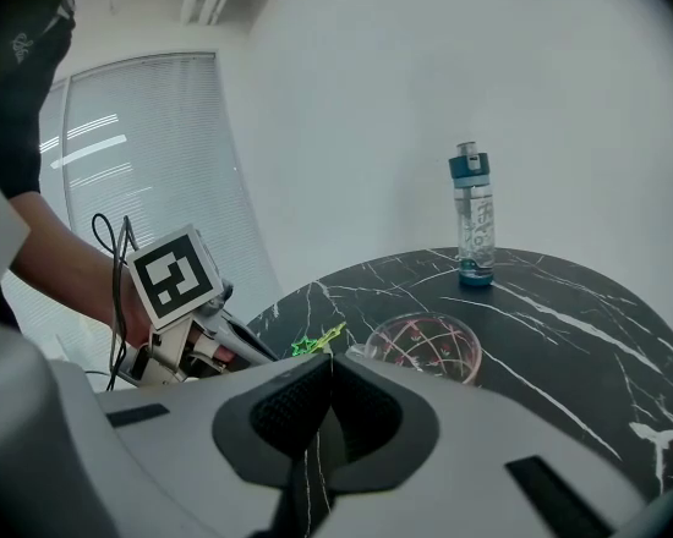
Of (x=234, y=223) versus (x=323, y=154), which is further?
(x=234, y=223)

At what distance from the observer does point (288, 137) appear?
78.1cm

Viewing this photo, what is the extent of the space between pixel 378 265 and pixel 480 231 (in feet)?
1.00

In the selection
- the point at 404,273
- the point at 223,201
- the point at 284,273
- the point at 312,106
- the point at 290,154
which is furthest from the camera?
the point at 284,273

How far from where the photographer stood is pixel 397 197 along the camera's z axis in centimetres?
66.1

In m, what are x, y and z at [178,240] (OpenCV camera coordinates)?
(-0.126, -0.022, 0.119)

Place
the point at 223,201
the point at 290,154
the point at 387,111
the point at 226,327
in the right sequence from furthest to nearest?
1. the point at 223,201
2. the point at 290,154
3. the point at 387,111
4. the point at 226,327

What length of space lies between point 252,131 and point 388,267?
109.1 cm

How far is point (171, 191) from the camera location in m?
0.77

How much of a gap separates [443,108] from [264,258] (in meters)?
1.26

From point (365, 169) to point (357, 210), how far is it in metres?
0.18

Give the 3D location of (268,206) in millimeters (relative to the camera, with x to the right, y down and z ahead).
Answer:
(-415, -384, 1049)

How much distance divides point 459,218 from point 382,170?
17.84 inches

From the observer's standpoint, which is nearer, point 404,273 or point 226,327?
point 226,327

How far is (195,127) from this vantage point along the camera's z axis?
788mm

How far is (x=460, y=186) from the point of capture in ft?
0.87

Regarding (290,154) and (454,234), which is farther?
(290,154)

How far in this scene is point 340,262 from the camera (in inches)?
37.01

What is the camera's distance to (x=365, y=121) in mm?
586

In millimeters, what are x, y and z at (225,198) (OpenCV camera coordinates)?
(-694, -436, 1005)

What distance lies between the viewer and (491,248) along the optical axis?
0.28 meters

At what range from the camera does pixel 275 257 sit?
3.993 feet

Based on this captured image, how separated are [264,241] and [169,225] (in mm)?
598
